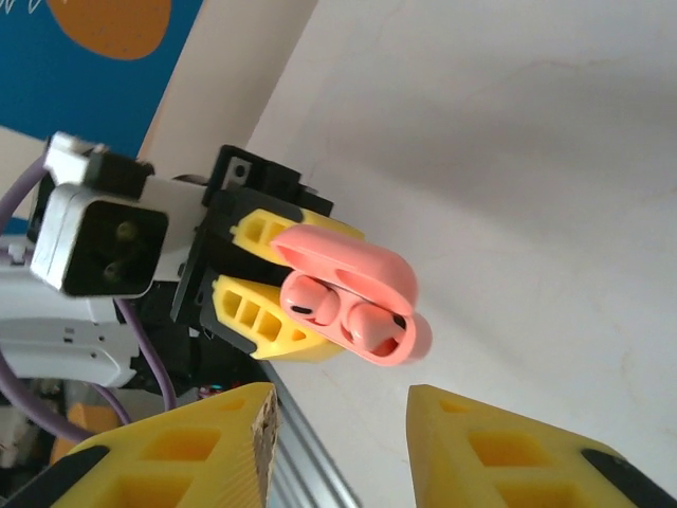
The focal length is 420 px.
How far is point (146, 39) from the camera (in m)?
0.591
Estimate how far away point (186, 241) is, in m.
0.213
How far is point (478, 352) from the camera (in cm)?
33.0
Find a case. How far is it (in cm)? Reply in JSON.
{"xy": [364, 290], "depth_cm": 13.9}
